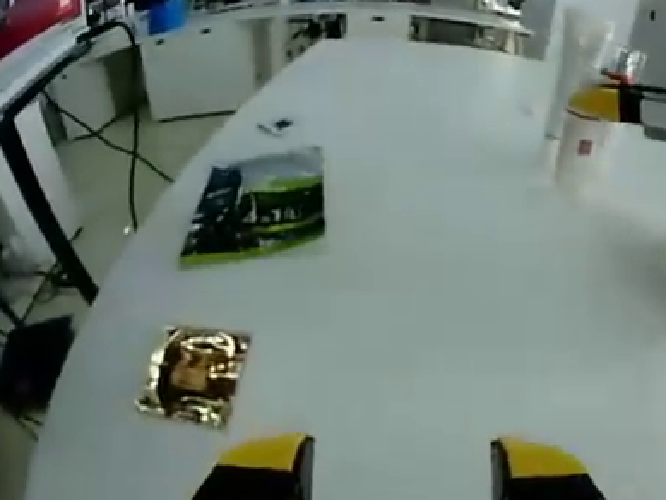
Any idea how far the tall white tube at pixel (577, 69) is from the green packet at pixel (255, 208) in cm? Approximately 34.2 centimetres
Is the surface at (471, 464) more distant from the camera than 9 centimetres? Yes
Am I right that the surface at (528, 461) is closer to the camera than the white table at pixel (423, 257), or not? Yes
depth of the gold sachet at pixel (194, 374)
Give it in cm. Approximately 19.4 centimetres
